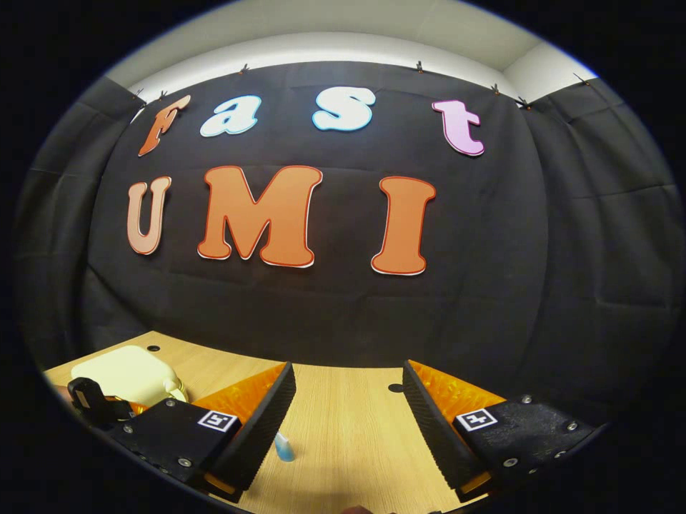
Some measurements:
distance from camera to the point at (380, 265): 24 in.
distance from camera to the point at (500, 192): 23 in.
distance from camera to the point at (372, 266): 24 in.
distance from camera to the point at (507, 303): 24 in.
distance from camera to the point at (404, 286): 24 in.
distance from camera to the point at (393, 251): 23 in.
